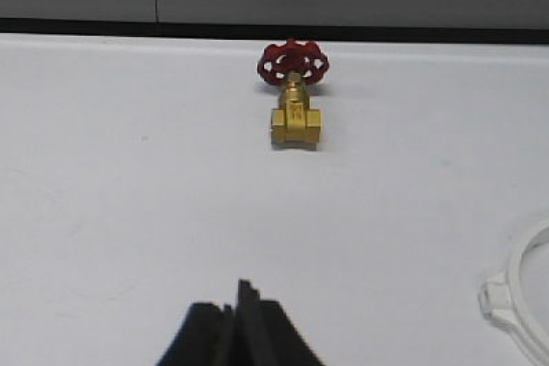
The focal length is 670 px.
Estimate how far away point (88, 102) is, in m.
0.50
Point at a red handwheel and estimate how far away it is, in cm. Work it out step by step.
Location: (291, 57)
Edge pixels: (259, 62), (326, 60)
Size in pixels = sqrt((326 - 259)**2 + (62 - 60)**2) = 67 px
Actual size ~ 4.9 cm
Depth = focal length * actual size / size in pixels = 670 * 4.9 / 67 = 49.0 cm
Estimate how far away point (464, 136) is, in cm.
48.6
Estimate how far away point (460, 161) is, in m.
0.47
